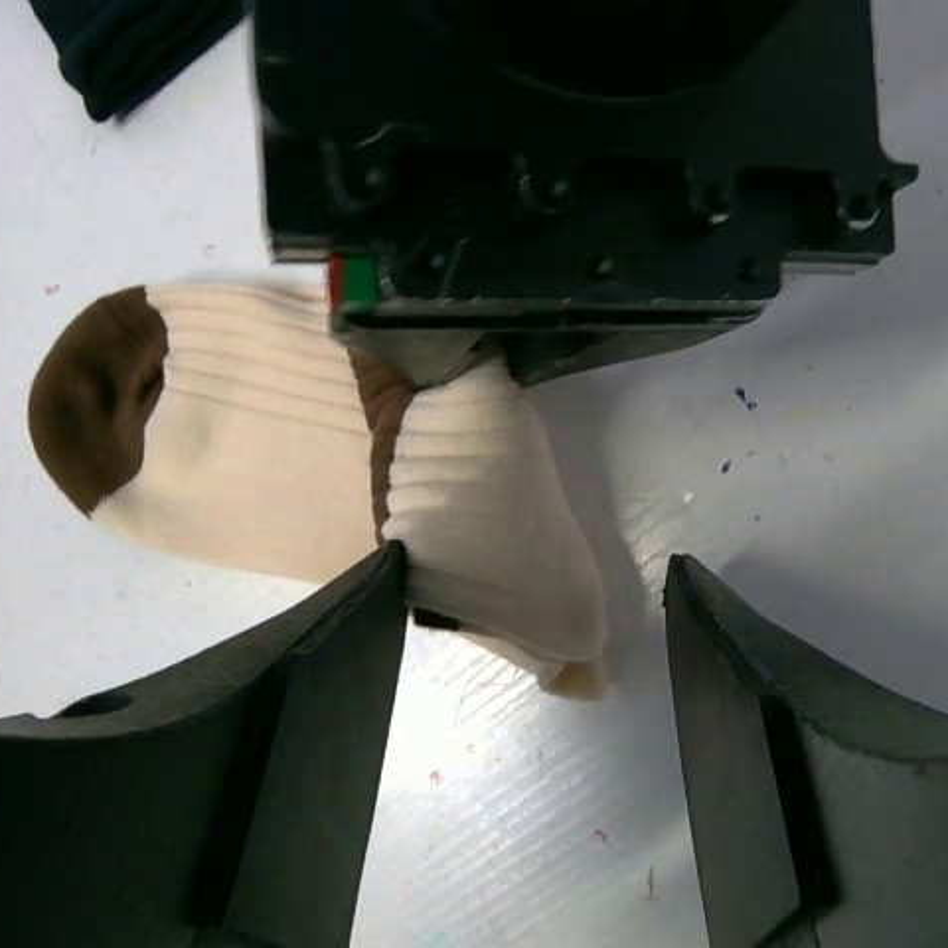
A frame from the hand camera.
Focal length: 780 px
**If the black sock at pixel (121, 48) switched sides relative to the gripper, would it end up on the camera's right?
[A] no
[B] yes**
[B] yes

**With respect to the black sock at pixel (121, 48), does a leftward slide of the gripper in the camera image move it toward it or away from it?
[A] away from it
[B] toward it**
[B] toward it

